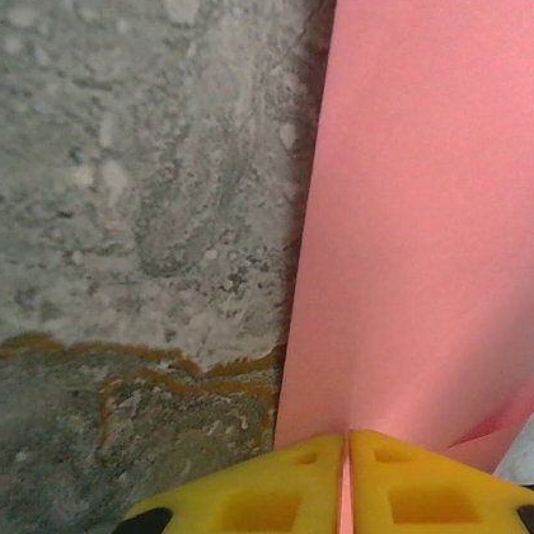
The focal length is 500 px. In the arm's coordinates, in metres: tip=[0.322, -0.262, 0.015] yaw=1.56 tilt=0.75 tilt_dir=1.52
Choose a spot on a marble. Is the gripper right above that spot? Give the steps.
Marble: at (120, 113)
Spot straight below the gripper: (337, 454)
Gap right in the image ≈ -0.028 m
Gap up in the image ≈ 0.066 m
Image right, in the arm's axes = (cos(yaw), sin(yaw)) = (cos(1.56), sin(1.56)) = (0.011, 1.000)
Image up, in the arm's axes = (-sin(yaw), cos(yaw)) = (-1.000, 0.011)
Move = gap right × image right + gap up × image up = -0.028 × (0.011, 1.000) + 0.066 × (-1.000, 0.011) = (-0.066, -0.027) m
Goal = tip + move = (0.322, -0.262) + (-0.066, -0.027) = (0.256, -0.289) m
Distance to move = √((-0.066)² + (-0.027)²) = 0.071 m
Lined up (within 0.02 m)? 0.071 ≥ 0.02, so no
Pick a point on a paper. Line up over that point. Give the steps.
Paper: at (476, 101)
Spot straight below the gripper: (337, 454)
Gap right in the image ≈ 0.028 m
Gap up in the image ≈ 0.060 m
Image right, in the arm's axes = (cos(yaw), sin(yaw)) = (cos(1.56), sin(1.56)) = (0.011, 1.000)
Image up, in the arm's axes = (-sin(yaw), cos(yaw)) = (-1.000, 0.011)
Move = gap right × image right + gap up × image up = 0.028 × (0.011, 1.000) + 0.060 × (-1.000, 0.011) = (-0.060, 0.029) m
Goal = tip + move = (0.322, -0.262) + (-0.060, 0.029) = (0.262, -0.233) m
Distance to move = √((-0.060)² + 0.029²) = 0.067 m
Lined up before the move (within 0.02 m)? 0.067 ≥ 0.02, so no
